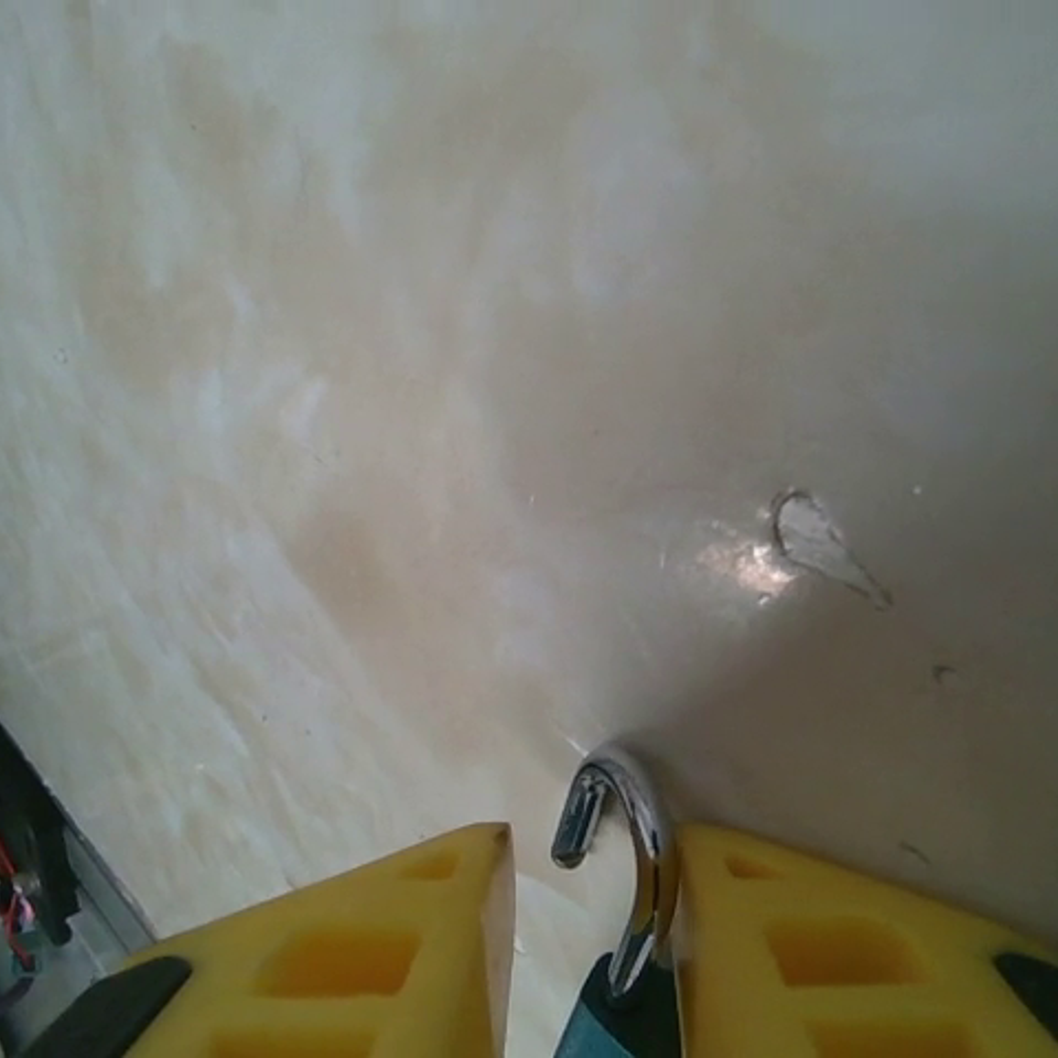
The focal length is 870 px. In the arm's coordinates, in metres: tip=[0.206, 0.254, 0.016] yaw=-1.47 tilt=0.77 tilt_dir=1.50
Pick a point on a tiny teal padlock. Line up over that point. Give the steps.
Tiny teal padlock: pixel (627, 1003)
Going straight down, the gripper lands at: (629, 839)
Gap right in the picture ≈ 0.007 m
Gap up in the picture ≈ -0.012 m
Picture right, in the arm's axes = (cos(yaw), sin(yaw)) = (cos(-1.47), sin(-1.47)) = (0.101, -0.995)
Picture up, in the arm's axes = (-sin(yaw), cos(yaw)) = (0.995, 0.101)
Move = gap right * picture right + gap up * picture up = 0.007 * (0.101, -0.995) + (-0.012) * (0.995, 0.101) = (-0.011, -0.008) m
Goal = tip + move = (0.206, 0.254) + (-0.011, -0.008) = (0.195, 0.246) m
Length of the move = sqrt((-0.011)^2 + (-0.008)^2) = 0.014 m
Lined up before moving (within 0.02 m)? 0.014 < 0.02, so yes
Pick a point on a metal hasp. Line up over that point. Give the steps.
Metal hasp: pixel (609, 772)
Going straight down, the gripper lands at: (629, 839)
Gap right in the picture ≈ -0.001 m
Gap up in the picture ≈ 0.010 m
Picture right, in the arm's axes = (cos(yaw), sin(yaw)) = (cos(-1.47), sin(-1.47)) = (0.101, -0.995)
Picture up, in the arm's axes = (-sin(yaw), cos(yaw)) = (0.995, 0.101)
Move = gap right * picture right + gap up * picture up = -0.001 * (0.101, -0.995) + 0.010 * (0.995, 0.101) = (0.010, 0.002) m
Goal = tip + move = (0.206, 0.254) + (0.010, 0.002) = (0.216, 0.256) m
Length of the move = sqrt(0.010^2 + 0.002^2) = 0.010 m
Lined up before moving (within 0.02 m)? 0.010 < 0.02, so yes
